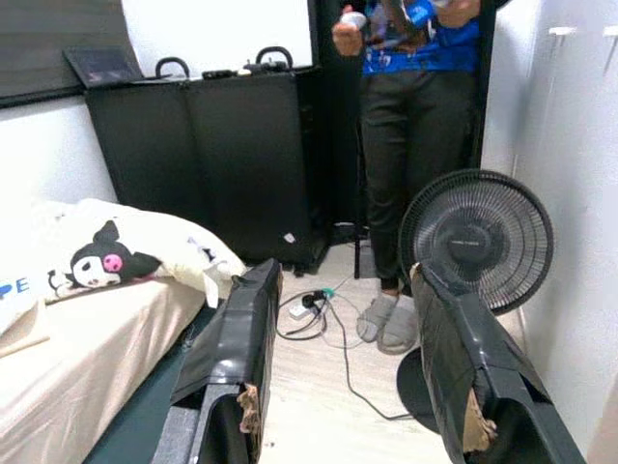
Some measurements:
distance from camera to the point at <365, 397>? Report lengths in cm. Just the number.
111
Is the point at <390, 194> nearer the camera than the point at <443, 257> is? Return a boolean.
False
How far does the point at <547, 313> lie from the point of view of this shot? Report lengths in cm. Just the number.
95
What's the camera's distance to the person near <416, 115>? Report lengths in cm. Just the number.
116
